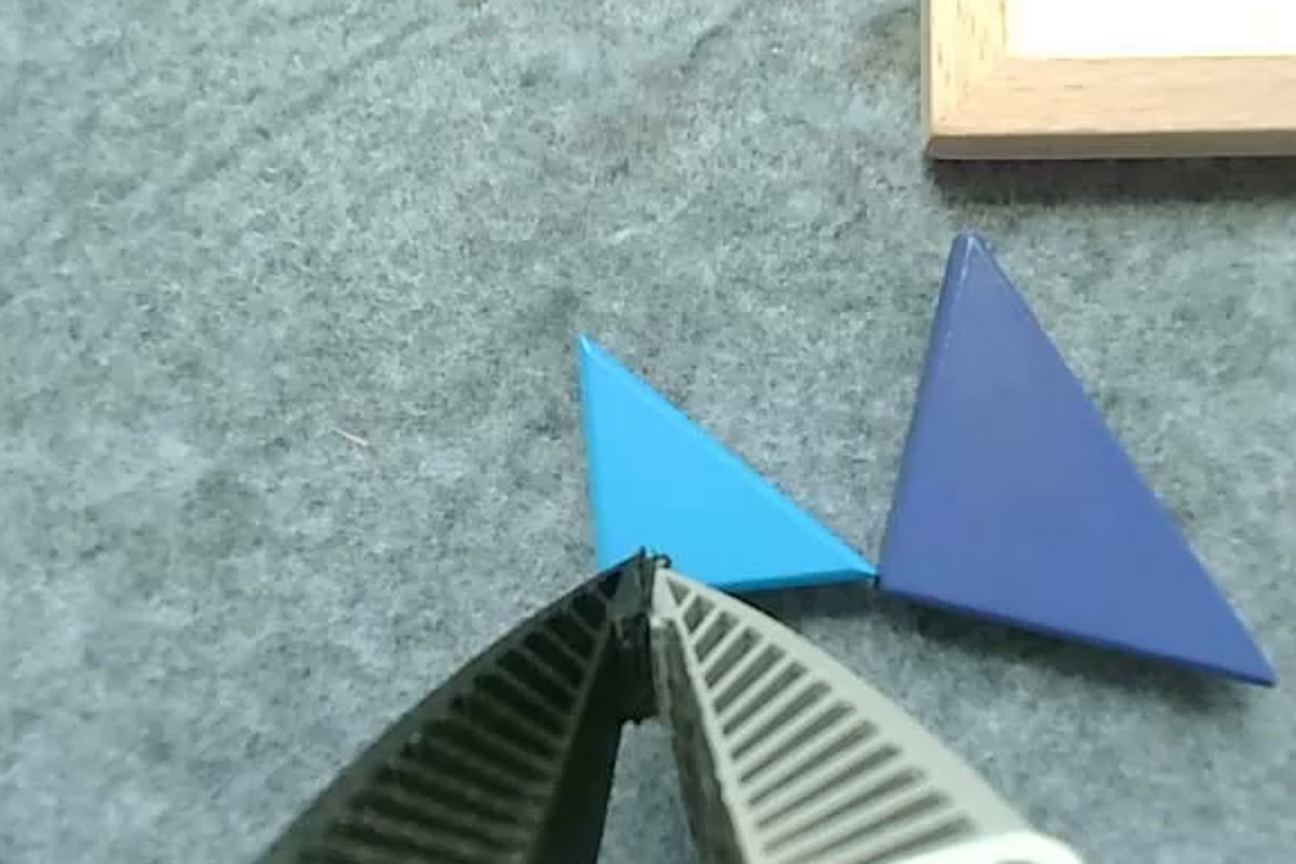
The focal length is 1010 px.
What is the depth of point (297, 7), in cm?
14.4
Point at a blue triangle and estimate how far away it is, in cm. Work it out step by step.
Location: (1027, 521)
Endpoints: (912, 596), (1125, 454)
Size in the image = √((1125 - 912)² + (596 - 454)²) = 256 px
Actual size ≈ 3.1 cm
Distance from the camera = focal length × actual size / size in the image = 1010 × 3.1 / 256 = 12.2 cm
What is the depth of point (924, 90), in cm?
13.4
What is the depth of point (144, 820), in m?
0.137
